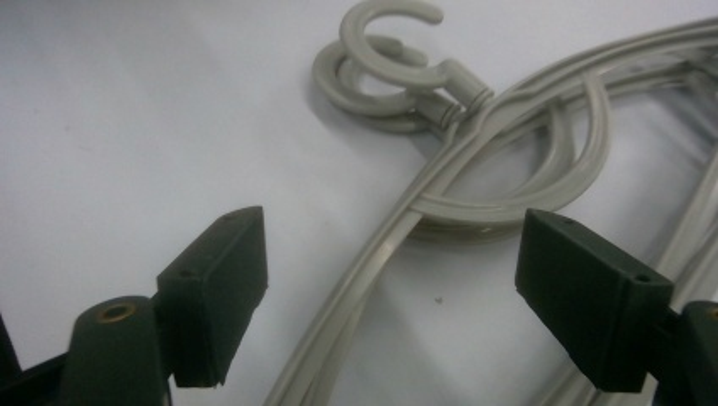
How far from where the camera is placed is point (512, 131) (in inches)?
7.89

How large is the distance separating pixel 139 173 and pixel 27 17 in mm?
122

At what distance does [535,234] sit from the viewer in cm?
9.2

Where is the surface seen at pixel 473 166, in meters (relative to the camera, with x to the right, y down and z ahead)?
(0.059, -0.019, 0.190)

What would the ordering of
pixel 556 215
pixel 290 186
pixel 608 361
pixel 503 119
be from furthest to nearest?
pixel 503 119 > pixel 290 186 > pixel 556 215 > pixel 608 361

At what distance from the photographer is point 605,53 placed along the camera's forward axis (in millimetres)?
228

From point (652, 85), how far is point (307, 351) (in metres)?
0.27

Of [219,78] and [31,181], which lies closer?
[31,181]

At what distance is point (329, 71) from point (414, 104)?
53mm

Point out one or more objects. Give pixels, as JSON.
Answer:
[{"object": "hooks", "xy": [385, 65]}]

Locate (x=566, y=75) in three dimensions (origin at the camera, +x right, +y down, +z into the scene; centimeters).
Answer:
(12.4, -7.6, 21.8)

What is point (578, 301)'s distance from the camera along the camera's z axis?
0.255ft

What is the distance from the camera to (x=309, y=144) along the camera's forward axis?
7.30 inches

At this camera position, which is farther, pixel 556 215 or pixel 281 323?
pixel 281 323

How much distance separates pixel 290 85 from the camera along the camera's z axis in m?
0.20

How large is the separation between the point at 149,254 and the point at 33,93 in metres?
0.11

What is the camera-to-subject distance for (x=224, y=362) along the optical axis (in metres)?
0.07

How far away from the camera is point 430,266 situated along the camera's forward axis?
0.16m
